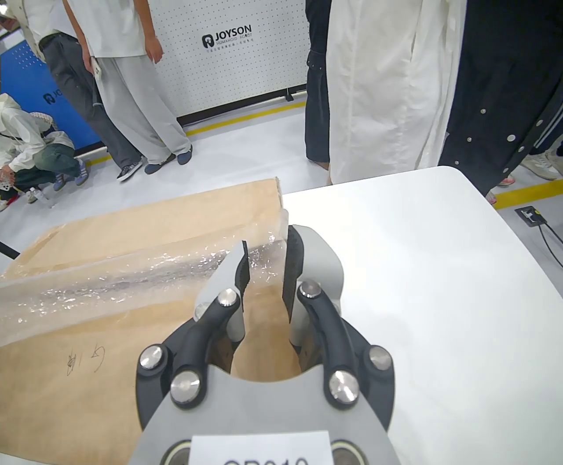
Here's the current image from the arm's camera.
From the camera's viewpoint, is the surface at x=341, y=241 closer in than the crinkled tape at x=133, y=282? no
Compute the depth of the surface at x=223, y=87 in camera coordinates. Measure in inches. It's roughly 77.0 in from the lens.
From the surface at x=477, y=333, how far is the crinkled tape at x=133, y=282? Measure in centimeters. About 39.9 cm, straight-line.
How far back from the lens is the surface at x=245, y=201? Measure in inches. Roughly 8.9 in from the viewpoint.
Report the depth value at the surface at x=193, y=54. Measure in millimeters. Estimated at 1709 mm.
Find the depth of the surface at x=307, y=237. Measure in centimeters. I'd estimate 10.3 cm.
